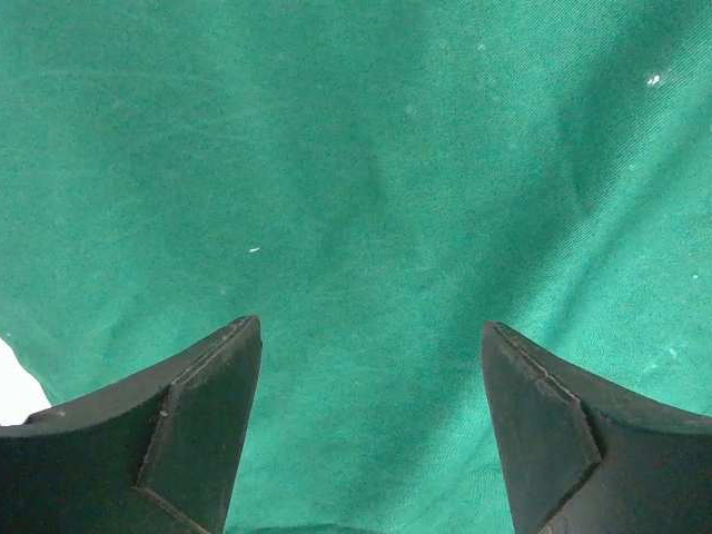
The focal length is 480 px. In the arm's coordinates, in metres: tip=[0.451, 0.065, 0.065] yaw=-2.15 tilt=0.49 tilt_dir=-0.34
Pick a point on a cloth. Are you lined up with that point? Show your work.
Cloth: at (378, 171)
Spot straight below the gripper: (385, 270)
Offset right in the picture ≈ -0.003 m
Offset up in the picture ≈ 0.039 m
Picture right, in the arm's axes = (cos(yaw), sin(yaw)) = (cos(-2.15), sin(-2.15)) = (-0.547, -0.837)
Picture up, in the arm's axes = (-sin(yaw), cos(yaw)) = (0.837, -0.547)
Move = offset right × picture right + offset up × picture up = -0.003 × (-0.547, -0.837) + 0.039 × (0.837, -0.547) = (0.034, -0.019) m
Target = tip + move = (0.451, 0.065) + (0.034, -0.019) = (0.485, 0.046) m
Length of the move = √(0.034² + (-0.019)²) = 0.039 m
Lined up (within 0.02 m)? 0.039 ≥ 0.02, so no
